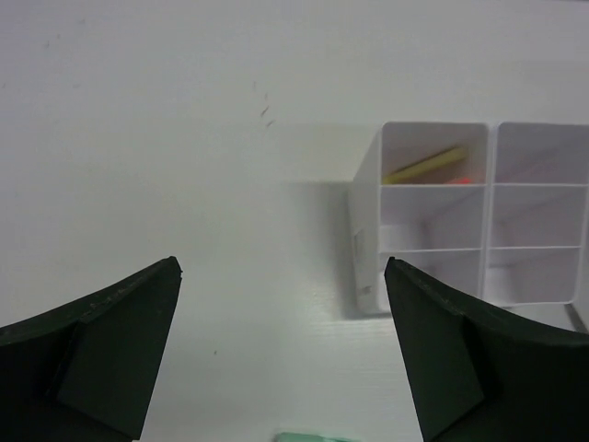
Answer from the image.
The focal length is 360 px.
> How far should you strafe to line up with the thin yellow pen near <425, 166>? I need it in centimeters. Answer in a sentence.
Laterally, the thin yellow pen near <425, 166> lies away from the gripper tips by 13.1 cm to the right.
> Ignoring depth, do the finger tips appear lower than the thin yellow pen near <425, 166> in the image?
Yes.
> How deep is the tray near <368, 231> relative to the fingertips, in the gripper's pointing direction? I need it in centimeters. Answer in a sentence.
Ignoring sideways offset, the tray near <368, 231> is ahead of the fingertips along the approach axis by 11.7 cm.
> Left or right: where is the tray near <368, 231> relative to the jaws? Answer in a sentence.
To grasp the tray near <368, 231>, the jaws have to slide right.
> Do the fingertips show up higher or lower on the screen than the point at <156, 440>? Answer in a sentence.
The fingertips are higher in the 2D image.
